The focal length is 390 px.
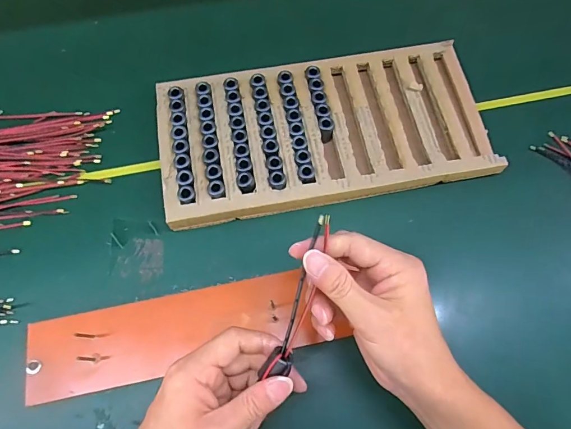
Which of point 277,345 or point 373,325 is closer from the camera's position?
point 373,325

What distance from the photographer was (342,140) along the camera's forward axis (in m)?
0.427

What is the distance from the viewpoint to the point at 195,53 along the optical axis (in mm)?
604

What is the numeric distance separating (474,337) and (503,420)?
110 mm

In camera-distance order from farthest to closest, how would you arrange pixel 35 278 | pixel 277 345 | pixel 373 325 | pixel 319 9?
pixel 319 9 > pixel 35 278 > pixel 277 345 > pixel 373 325

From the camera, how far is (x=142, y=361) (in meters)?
0.360

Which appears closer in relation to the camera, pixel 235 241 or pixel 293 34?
pixel 235 241

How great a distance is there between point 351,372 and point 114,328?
22.4 cm

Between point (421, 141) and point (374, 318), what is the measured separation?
0.245m

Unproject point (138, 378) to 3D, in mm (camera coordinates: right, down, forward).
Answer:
(-133, 148, 357)

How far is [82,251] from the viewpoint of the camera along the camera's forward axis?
1.336 ft

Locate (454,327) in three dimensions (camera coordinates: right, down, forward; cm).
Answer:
(16.7, 11.1, 38.9)

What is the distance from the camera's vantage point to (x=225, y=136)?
42.1 cm

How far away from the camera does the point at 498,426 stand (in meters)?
0.276

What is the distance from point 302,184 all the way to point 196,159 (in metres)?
0.115

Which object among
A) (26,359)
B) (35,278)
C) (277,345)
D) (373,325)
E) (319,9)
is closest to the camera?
(373,325)

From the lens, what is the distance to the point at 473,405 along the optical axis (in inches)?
10.69

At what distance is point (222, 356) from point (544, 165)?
404mm

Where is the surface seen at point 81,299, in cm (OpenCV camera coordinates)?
(-20.3, 8.5, 39.2)

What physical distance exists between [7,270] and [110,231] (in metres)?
0.106

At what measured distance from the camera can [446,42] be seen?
1.577ft

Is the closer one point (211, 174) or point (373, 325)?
point (373, 325)

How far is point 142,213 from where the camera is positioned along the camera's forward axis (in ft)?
1.373
